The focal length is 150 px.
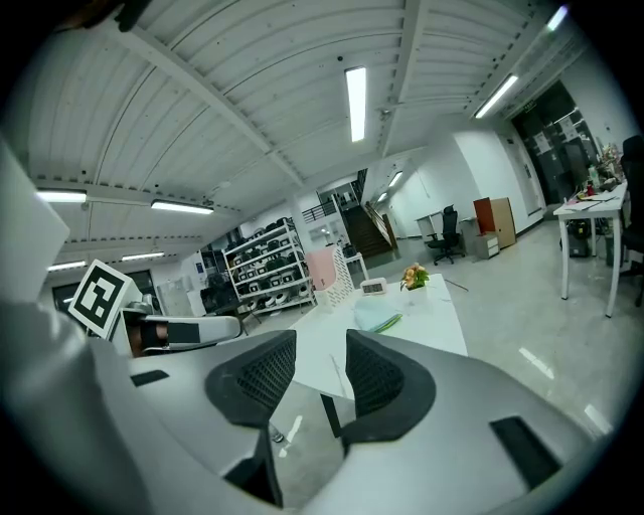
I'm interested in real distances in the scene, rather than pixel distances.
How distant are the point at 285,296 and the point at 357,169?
134.06 inches

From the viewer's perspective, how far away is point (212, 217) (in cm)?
322.9

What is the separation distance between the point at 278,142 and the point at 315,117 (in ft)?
2.216

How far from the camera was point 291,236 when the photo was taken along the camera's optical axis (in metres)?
3.235

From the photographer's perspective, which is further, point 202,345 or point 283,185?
point 283,185

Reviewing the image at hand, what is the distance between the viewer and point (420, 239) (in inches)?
177.50

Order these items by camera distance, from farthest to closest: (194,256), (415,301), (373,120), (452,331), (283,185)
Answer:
(194,256), (283,185), (373,120), (415,301), (452,331)

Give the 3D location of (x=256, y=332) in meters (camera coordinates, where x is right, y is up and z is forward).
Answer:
(-1.200, -1.474, 2.568)

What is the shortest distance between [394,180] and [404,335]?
17.366 ft

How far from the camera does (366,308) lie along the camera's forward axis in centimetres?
55.6

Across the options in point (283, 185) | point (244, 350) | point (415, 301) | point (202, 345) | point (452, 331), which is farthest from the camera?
point (283, 185)

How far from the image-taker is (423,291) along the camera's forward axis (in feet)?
1.579

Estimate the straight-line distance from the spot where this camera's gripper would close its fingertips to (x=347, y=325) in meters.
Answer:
0.519

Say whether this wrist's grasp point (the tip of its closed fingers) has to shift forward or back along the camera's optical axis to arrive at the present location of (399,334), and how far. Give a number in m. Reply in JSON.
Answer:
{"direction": "forward", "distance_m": 0.279}

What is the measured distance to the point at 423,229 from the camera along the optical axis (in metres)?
3.755

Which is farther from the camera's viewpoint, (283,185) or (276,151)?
(283,185)

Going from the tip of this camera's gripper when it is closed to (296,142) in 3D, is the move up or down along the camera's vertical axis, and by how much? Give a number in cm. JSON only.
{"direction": "up", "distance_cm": 188.0}

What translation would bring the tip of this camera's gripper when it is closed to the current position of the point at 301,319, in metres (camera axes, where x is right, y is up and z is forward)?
(-0.091, -0.294, 0.667)

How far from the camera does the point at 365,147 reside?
2795mm

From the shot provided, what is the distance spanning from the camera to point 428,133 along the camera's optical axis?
95.54 inches

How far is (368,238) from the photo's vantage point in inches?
181.18

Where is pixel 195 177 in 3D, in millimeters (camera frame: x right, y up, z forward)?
(-1981, 1236, 1874)

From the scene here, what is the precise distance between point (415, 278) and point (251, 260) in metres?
3.552

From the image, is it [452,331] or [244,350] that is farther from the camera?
[452,331]

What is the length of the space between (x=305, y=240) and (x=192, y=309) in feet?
13.826

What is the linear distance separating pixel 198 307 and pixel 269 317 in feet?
8.927

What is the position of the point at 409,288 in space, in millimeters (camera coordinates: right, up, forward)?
(336, -126, 516)
